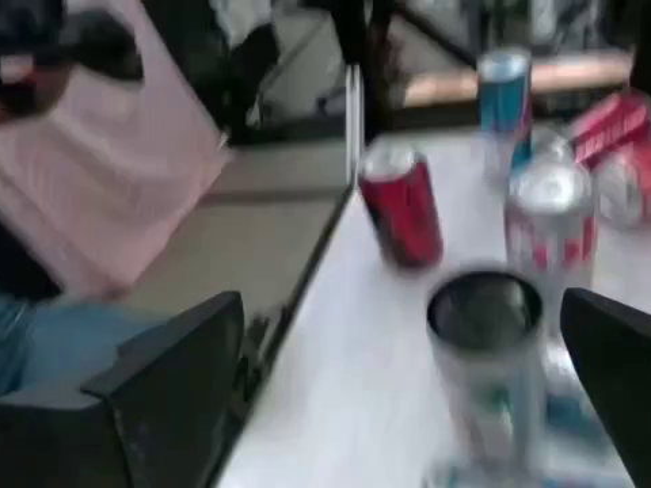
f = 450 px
Once the photo is flipped left to right, which side of the frame holds the silver can seen at [487, 304], left or right? Answer: left
If a sensor reports each object's distance from the lens in meters, which reading would be higher, the red can seen at [393, 178] or the silver can seen at [487, 304]? Answer: the red can
Comparing closeness to the camera, which of these claims is accurate: the silver can seen at [487, 304] is nearer or the red can seen at [393, 178] is nearer? Answer: the silver can is nearer
